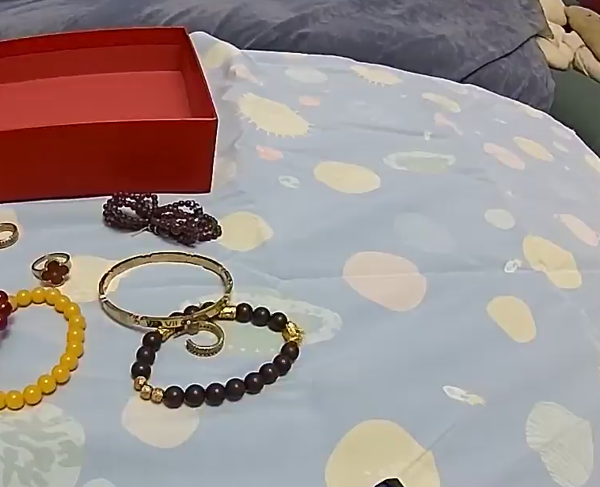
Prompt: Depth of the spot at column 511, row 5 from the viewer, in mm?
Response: 1236 mm

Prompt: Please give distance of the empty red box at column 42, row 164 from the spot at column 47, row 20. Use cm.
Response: 81.7 cm

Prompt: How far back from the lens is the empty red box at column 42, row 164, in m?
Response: 0.250 m

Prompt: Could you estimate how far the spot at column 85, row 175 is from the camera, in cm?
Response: 26.3 cm

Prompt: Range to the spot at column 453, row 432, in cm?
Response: 19.1 cm

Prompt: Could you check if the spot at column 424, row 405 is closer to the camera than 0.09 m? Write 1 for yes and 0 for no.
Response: 0

